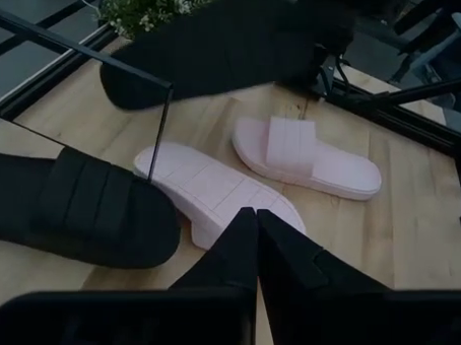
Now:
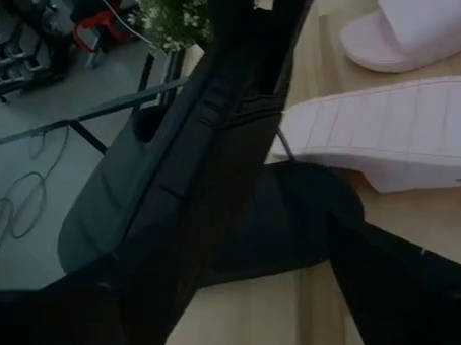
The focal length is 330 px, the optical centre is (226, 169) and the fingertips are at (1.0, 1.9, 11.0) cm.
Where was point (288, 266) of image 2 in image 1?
[92, 259]
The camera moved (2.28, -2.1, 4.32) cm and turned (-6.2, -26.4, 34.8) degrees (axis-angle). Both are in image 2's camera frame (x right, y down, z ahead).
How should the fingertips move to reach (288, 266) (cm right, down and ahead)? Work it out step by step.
Same point in image 1: (92, 259)
Lens distortion: small
Without the rotation = (92, 259) rotated by (6.2, 26.4, -34.8) degrees = (303, 233)
Disparity in y = 233 - 266 = -33 px
Pixels from centre = 233 - 169 = 64 px
Depth = (focal length * move down - pixels from centre * move ahead) / disparity = (330 * (-2.1) - 64 * 4.32) / (-33) = (-693 - 276.48) / (-33) = -969.48 / (-33) = 29.4 cm
Right of the camera = (x - centre x) * depth / focal length = (288 - 226) * 29.4 / 330 = 5.5 cm
Down from the camera = (y - centre y) * depth / focal length = (266 - 169) * 29.4 / 330 = 8.6 cm
From the fingertips = (right, down, depth) - fingertips = (5.5, 8.6, 29.4) - (1.0, 1.9, 11.0) = (4.5, 6.7, 18.4) cm
Would closing now pinch that exact spot? no
